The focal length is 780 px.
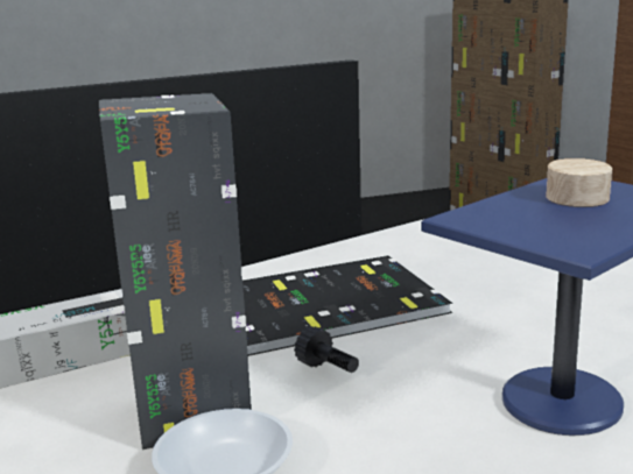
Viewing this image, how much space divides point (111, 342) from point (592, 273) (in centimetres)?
37.3

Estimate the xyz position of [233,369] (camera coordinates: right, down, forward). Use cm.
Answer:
(-5.1, 8.3, 49.5)

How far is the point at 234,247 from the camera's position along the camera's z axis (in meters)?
0.470

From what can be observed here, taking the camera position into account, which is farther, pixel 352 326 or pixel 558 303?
pixel 352 326

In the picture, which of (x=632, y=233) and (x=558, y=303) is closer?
(x=632, y=233)

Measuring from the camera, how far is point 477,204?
49.4cm

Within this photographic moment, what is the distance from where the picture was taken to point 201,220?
1.510 ft

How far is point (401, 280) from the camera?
0.714 meters

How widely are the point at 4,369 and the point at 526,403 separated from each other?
36.5 cm

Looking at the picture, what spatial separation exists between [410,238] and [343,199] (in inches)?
17.10

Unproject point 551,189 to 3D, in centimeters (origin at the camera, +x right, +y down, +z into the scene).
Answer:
(15.0, -3.1, 48.9)

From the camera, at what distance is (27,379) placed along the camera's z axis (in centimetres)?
58.6

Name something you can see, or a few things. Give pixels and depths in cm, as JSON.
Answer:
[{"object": "book", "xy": [336, 302], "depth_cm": 67.3}, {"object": "box", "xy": [32, 344], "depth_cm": 58.1}, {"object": "bolt", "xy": [322, 351], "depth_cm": 57.1}, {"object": "bowl", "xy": [222, 451], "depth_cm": 48.3}]

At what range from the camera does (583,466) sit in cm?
45.3

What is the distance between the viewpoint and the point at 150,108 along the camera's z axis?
0.456 m

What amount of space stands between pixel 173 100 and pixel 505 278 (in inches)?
15.11

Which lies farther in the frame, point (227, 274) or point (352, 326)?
point (352, 326)

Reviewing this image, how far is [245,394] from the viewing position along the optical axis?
1.648ft
